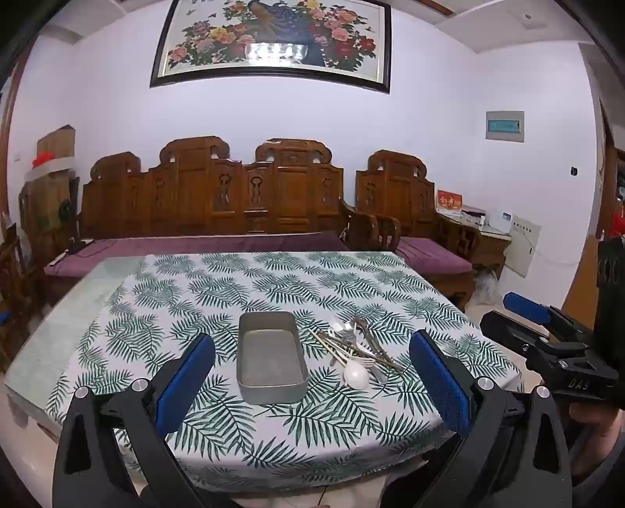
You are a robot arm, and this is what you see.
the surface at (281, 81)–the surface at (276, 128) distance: 0.4 m
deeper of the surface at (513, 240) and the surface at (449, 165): the surface at (449, 165)
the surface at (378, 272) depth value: 0.9 m
